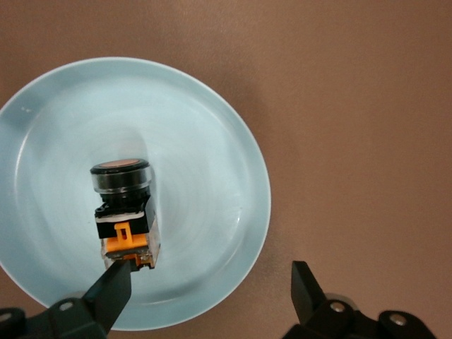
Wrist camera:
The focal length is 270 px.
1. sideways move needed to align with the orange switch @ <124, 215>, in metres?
It comes to 0.049 metres to the left.
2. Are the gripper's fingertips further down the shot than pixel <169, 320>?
No.
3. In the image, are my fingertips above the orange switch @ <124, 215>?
No.
